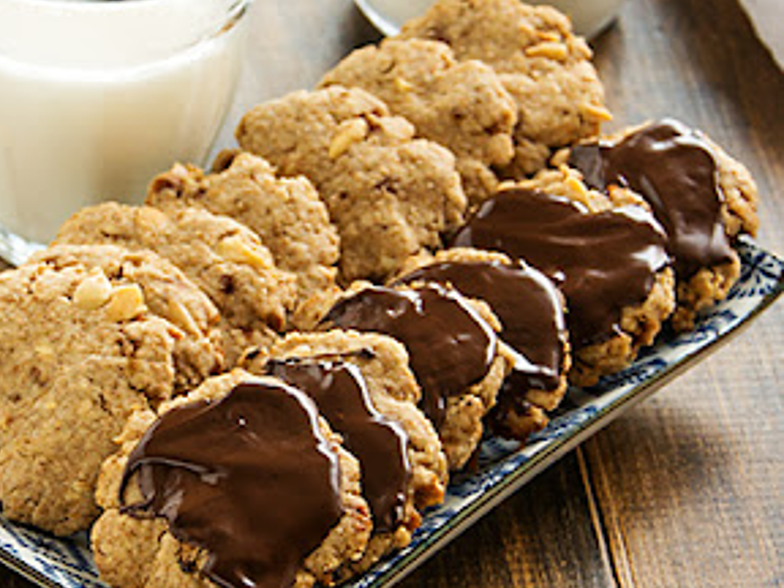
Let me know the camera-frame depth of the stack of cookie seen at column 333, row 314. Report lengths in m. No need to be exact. ~0.63 m
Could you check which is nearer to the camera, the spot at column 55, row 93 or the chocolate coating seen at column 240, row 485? the chocolate coating seen at column 240, row 485
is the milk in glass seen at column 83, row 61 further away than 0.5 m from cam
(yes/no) yes
